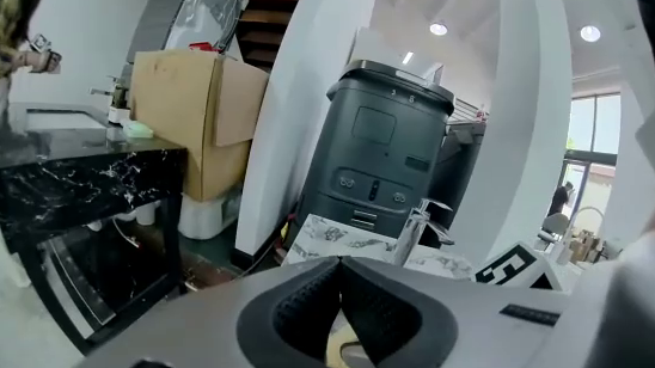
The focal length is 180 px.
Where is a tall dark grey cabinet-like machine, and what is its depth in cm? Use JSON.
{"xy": [377, 152], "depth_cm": 69.8}
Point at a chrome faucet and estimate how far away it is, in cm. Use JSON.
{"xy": [418, 218], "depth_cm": 33.9}
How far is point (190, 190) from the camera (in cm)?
50.1
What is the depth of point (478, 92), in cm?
393.6
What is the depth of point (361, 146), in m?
0.699
